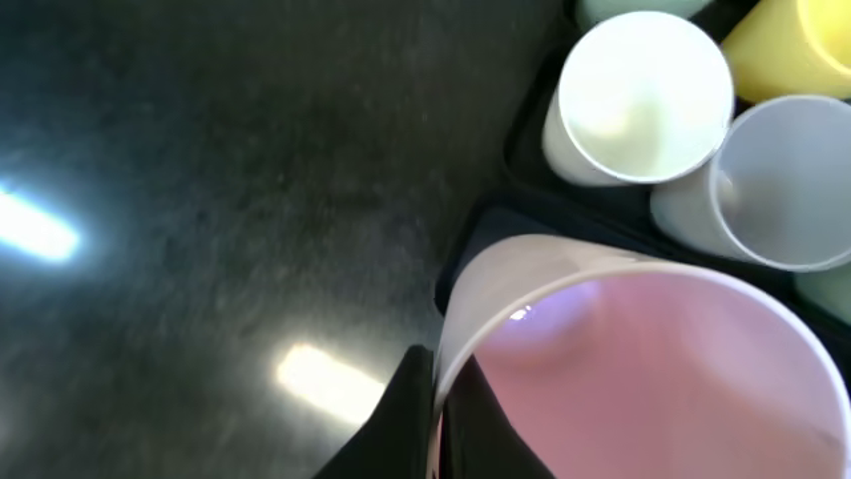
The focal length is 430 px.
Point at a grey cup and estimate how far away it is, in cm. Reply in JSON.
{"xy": [785, 186], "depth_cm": 21.5}
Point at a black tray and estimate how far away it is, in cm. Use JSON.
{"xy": [491, 229], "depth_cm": 27.3}
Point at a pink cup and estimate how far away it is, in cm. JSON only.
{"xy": [638, 373], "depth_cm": 13.2}
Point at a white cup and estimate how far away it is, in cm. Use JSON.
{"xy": [644, 92], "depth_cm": 21.0}
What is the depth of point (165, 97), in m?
0.291
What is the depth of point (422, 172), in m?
0.282
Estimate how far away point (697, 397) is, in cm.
11.2
